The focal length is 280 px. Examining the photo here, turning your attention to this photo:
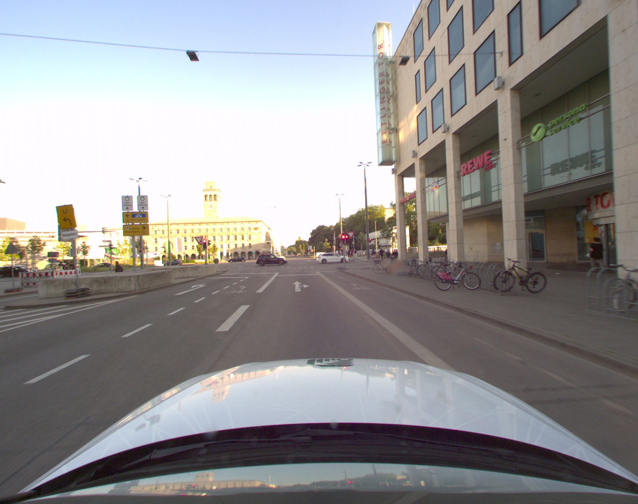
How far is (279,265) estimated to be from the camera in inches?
1525

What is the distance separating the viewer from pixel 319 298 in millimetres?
9867

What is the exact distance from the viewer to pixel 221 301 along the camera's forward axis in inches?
378

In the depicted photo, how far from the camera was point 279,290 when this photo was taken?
39.8 ft

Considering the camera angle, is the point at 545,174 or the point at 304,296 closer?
the point at 304,296

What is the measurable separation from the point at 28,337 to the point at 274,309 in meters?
5.04

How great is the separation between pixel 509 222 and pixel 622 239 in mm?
5014

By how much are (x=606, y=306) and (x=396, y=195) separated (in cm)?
2443

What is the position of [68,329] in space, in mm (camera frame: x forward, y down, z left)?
(6312, 1679, 5476)

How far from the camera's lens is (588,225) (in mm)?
19944

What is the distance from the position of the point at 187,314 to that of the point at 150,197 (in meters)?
13.2

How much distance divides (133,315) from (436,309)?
803cm

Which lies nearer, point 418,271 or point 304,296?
point 304,296

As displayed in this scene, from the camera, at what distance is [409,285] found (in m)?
11.9

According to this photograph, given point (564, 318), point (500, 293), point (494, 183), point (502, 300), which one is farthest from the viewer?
point (494, 183)

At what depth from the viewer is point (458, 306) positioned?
7.16m

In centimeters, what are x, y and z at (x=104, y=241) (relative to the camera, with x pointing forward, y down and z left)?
(2637, -92, 1963)

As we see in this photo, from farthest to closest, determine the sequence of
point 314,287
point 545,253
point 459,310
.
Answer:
point 545,253
point 314,287
point 459,310

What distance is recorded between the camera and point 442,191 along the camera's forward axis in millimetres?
26345

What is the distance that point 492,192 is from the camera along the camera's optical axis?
19.7 meters

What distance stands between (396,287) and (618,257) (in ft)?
24.2

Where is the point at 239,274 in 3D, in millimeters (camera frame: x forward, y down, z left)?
(23761, 1908, 6649)

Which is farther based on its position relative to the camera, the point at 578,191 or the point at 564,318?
the point at 578,191
